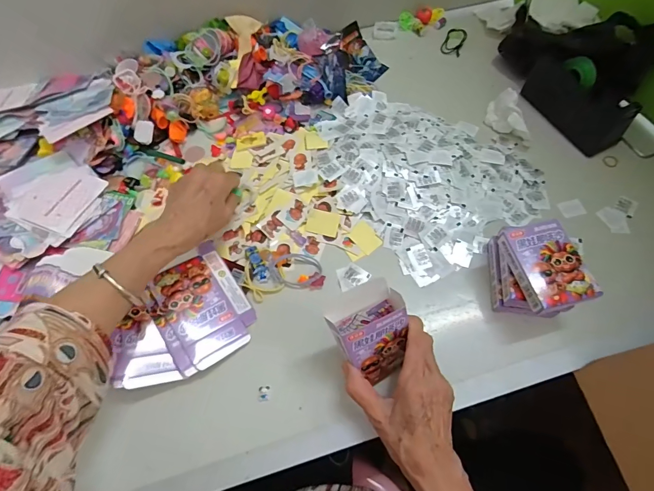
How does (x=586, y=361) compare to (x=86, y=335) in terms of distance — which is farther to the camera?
(x=586, y=361)

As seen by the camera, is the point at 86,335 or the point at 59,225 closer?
the point at 86,335

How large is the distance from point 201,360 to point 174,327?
1.82 inches

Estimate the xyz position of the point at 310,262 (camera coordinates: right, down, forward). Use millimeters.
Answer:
(-20, 21, 461)

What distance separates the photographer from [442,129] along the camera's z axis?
0.51m

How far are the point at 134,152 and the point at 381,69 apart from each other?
0.41 metres

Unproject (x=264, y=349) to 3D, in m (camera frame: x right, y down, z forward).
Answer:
(-0.069, 0.115, 0.415)

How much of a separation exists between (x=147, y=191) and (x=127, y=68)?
0.20 metres

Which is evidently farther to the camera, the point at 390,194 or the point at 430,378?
the point at 390,194

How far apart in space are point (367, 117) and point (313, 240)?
204 mm

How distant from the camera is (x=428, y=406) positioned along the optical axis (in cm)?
32.0

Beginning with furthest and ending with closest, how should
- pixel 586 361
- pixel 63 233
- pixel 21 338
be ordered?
pixel 63 233
pixel 586 361
pixel 21 338

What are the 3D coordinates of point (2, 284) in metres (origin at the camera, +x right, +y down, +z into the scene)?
(-0.383, 0.046, 0.456)

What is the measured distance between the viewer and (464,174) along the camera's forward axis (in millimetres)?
482

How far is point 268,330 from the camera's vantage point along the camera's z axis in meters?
0.42

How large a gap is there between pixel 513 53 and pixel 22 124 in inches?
29.08

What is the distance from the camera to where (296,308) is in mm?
432

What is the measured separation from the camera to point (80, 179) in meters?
0.51

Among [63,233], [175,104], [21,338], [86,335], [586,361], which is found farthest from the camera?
[175,104]

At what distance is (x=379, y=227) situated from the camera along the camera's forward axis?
47.5 centimetres

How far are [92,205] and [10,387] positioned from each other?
11.16 inches

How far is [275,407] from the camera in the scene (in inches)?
15.41

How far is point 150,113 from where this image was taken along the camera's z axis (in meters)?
0.55
